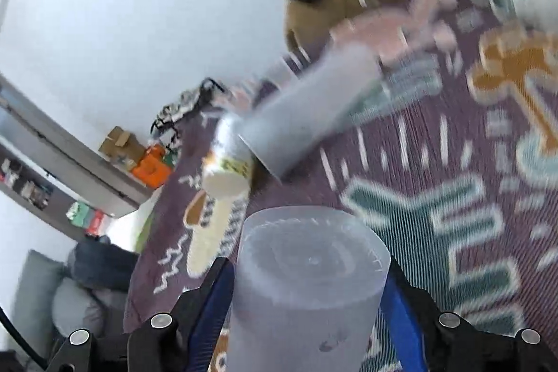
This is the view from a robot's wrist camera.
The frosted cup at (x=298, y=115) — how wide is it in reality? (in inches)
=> 2.8
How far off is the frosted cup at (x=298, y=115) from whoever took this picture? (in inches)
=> 12.3
